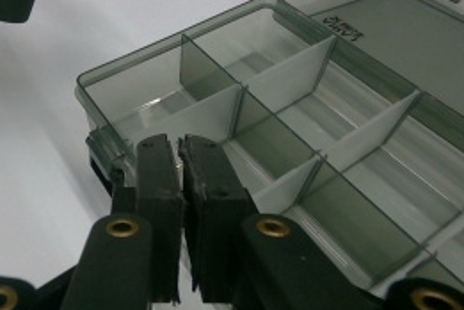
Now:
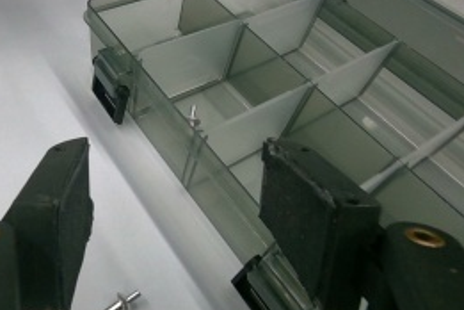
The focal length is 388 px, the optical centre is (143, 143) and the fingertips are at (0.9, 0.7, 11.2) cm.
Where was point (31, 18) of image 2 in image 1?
[29, 90]
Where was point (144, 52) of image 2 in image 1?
[135, 135]
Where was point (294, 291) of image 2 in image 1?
out of view
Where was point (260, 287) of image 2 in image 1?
out of view
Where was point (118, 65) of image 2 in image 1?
[109, 148]
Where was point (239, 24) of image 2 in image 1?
[238, 88]
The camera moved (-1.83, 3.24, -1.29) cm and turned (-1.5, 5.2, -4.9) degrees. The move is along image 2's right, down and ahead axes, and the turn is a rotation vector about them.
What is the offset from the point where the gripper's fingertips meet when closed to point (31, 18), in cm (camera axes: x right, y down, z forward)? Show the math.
Match in image 1: (29, 90)
Lens distortion: small
Without the rotation = (29, 90) rotated by (1.5, -5.2, 4.9) degrees = (-5, 66)
Parallax in y = 66 - 18 = 48 px
Pixels from centre = 66 - 143 = -77 px
Depth = (focal length · move down - pixels from centre · move ahead) / parallax = (388 · 3.24 - (-77) · (-1.29)) / 48 = (1257.12 - 99.33) / 48 = 1157.79 / 48 = 24.1 cm
Right of the camera = (x - centre x) · depth / focal length = (31 - 143) · 24.1 / 388 = -7.0 cm
Down from the camera = (y - centre y) · depth / focal length = (18 - 143) · 24.1 / 388 = -7.8 cm
Offset = (right, down, depth) - fingertips = (-7.0, -7.8, 24.1) - (0.9, 0.7, 11.2) = (-7.9, -8.5, 12.9) cm
Is that point where the fingertips would close? no
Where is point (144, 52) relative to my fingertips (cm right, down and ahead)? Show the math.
Match in image 1: (135, 135)
Lens distortion: small
Without the rotation = (135, 135) rotated by (1.5, -5.2, 4.9) degrees = (101, 123)
Parallax in y = 123 - 52 = 71 px
Pixels from centre = 123 - 143 = -20 px
Depth = (focal length · move down - pixels from centre · move ahead) / parallax = (388 · 3.24 - (-20) · (-1.29)) / 71 = (1257.12 - 25.8) / 71 = 1231.32 / 71 = 17.3 cm
Right of the camera = (x - centre x) · depth / focal length = (144 - 143) · 17.3 / 388 = 0.0 cm
Down from the camera = (y - centre y) · depth / focal length = (52 - 143) · 17.3 / 388 = -4.1 cm
Offset = (right, down, depth) - fingertips = (0.0, -4.1, 17.3) - (0.9, 0.7, 11.2) = (-0.9, -4.8, 6.1) cm
Is that point where the fingertips would close? no
